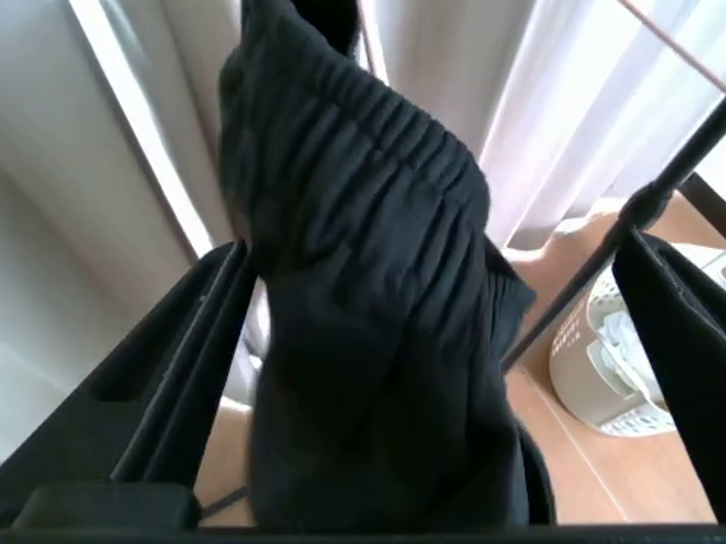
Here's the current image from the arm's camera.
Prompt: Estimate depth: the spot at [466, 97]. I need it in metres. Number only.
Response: 0.667

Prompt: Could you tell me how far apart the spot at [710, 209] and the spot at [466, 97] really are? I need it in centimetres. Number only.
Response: 124.7

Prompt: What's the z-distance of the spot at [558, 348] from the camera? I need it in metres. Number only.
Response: 1.143

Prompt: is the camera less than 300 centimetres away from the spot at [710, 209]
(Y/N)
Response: Y

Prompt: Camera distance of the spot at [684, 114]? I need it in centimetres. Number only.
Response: 110.0

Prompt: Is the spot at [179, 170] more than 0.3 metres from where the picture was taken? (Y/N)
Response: Y

